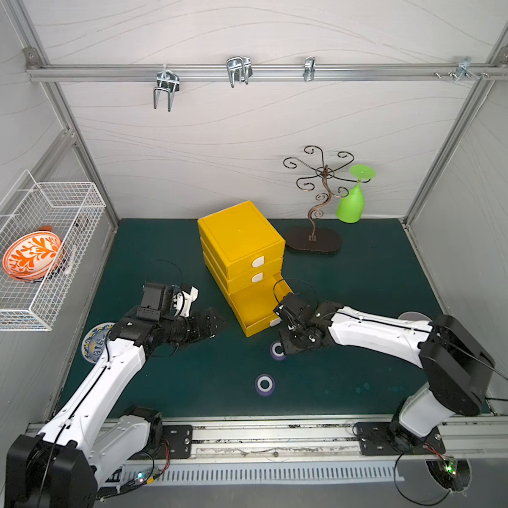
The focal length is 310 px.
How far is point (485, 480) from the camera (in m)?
0.71
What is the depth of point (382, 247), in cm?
115.5
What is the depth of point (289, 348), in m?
0.78
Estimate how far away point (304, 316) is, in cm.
69.0
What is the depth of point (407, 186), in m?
1.15
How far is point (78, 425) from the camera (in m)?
0.42
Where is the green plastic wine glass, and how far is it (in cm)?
(349, 205), 96.2 cm
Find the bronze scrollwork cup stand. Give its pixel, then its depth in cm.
(312, 238), 116.1 cm
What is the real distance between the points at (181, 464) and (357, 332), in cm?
52.6
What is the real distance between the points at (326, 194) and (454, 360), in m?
0.64
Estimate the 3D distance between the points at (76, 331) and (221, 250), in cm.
56.4
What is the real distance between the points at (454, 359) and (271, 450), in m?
0.50
